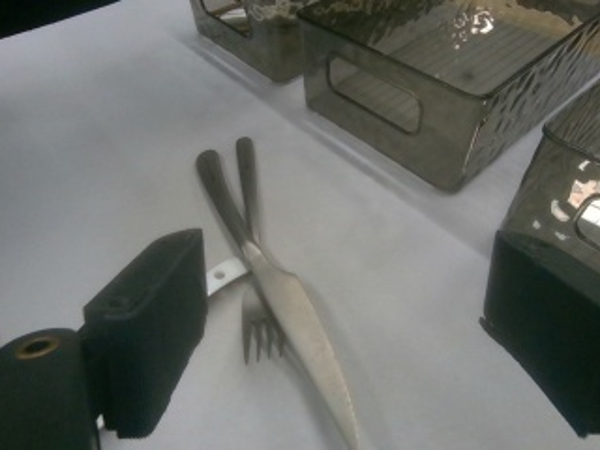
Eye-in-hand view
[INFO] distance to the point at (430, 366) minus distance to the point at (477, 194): -68 mm
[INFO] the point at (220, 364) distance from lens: 211 mm
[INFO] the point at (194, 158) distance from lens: 313 mm
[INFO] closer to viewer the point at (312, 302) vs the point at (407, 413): the point at (407, 413)
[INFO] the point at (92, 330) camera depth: 66 mm
